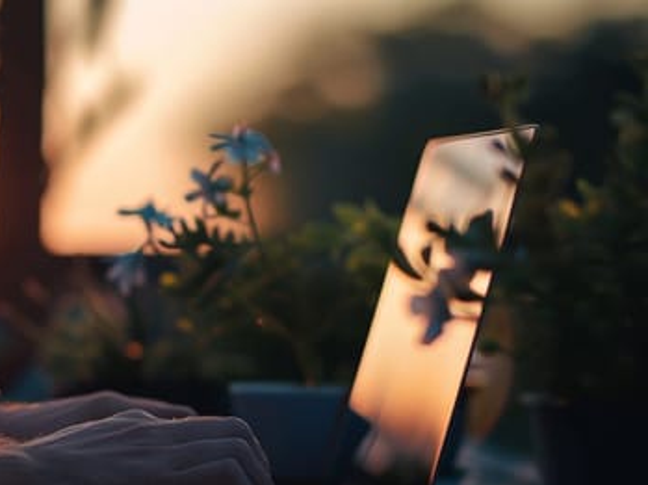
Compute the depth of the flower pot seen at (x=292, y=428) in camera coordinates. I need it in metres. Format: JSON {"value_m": 1.30}
